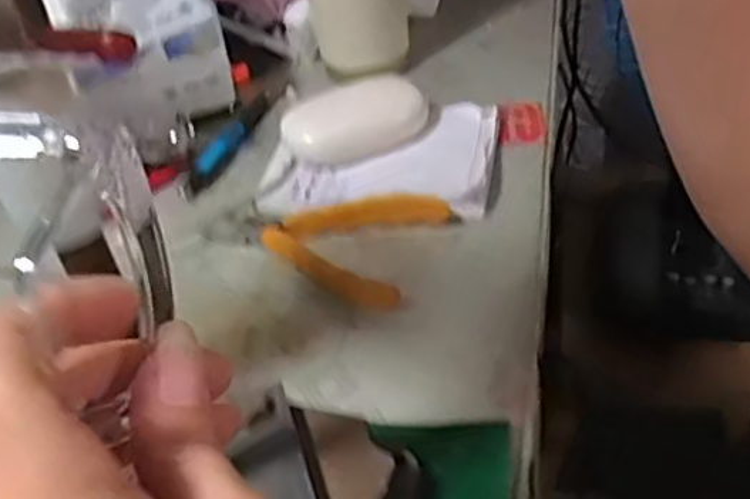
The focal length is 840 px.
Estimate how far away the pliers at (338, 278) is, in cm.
47.9
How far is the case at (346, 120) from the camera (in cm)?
54.1
